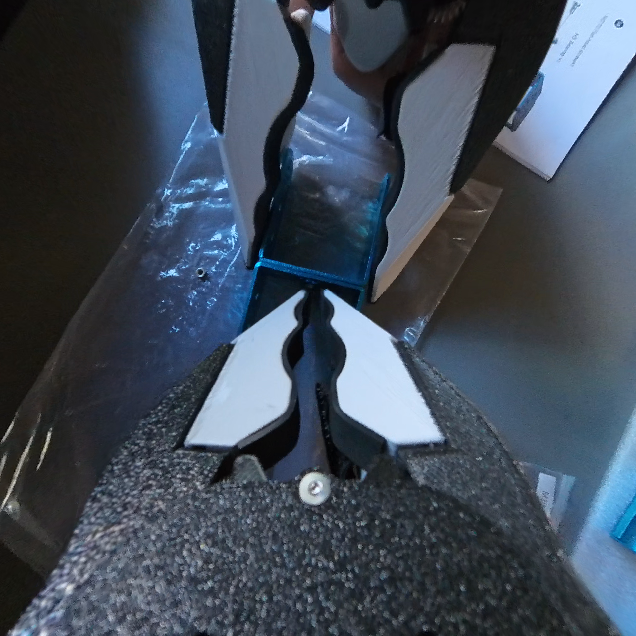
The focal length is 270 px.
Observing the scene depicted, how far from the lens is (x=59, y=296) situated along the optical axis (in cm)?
15.4

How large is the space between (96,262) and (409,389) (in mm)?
181

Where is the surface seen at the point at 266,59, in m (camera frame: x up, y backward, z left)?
(0.084, -0.087, 0.017)

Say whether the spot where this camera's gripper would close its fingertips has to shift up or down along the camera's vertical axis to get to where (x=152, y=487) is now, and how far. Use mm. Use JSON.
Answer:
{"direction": "down", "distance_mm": 50}

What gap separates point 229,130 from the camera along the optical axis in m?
0.102

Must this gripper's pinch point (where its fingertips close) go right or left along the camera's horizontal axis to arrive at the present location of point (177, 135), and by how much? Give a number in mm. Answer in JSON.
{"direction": "left", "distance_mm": 83}

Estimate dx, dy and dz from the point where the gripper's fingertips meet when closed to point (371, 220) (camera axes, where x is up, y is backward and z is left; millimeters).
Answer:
(43, -8, -33)

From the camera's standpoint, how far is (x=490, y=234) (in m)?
0.161

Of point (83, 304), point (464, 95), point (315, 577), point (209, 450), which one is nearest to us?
point (315, 577)

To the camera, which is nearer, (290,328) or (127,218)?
(290,328)

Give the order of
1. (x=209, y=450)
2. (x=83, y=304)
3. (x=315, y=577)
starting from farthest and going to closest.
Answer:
(x=83, y=304) → (x=209, y=450) → (x=315, y=577)

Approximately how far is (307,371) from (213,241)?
0.095 meters

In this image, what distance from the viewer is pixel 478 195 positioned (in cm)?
16.2

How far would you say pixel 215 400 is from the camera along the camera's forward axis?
7.4cm

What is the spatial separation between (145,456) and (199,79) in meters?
0.204

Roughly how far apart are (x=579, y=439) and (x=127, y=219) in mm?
296

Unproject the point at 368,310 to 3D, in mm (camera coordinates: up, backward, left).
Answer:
(4, -158, -30)

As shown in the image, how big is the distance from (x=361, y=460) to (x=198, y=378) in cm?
5.3

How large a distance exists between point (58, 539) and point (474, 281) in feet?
0.915

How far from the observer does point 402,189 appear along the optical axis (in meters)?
0.105

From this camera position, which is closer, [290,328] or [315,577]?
[315,577]

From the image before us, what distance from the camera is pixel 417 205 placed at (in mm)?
107

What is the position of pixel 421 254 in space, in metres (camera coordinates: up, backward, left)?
(0.038, -0.160, -0.062)

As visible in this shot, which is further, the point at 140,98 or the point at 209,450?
the point at 140,98

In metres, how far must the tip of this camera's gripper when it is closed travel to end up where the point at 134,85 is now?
0.165

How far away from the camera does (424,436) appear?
0.213ft

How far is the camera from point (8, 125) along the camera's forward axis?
0.514 feet
